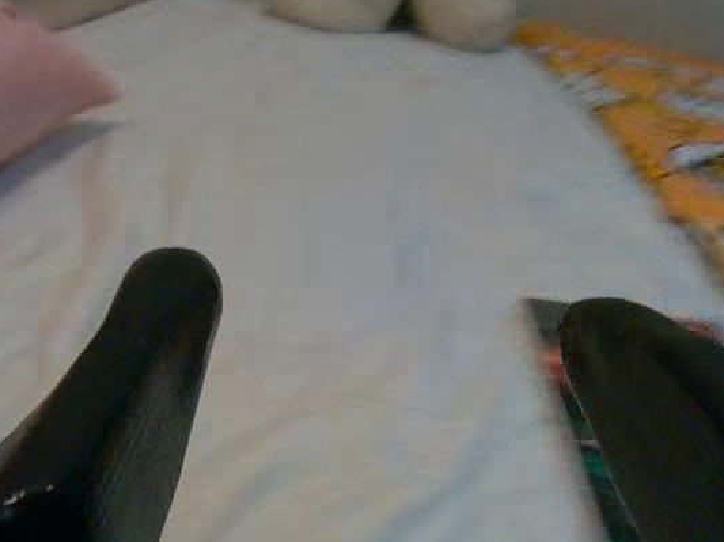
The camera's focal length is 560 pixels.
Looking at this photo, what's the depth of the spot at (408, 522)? approx. 25.9 centimeters
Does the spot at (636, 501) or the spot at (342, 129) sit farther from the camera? the spot at (342, 129)
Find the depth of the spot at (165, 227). approx. 41.8 centimeters
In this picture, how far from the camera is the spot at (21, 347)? approx. 30.0 centimeters
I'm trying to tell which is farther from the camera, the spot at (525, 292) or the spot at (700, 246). the spot at (700, 246)
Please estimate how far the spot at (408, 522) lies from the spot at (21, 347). approx. 22.4 centimeters
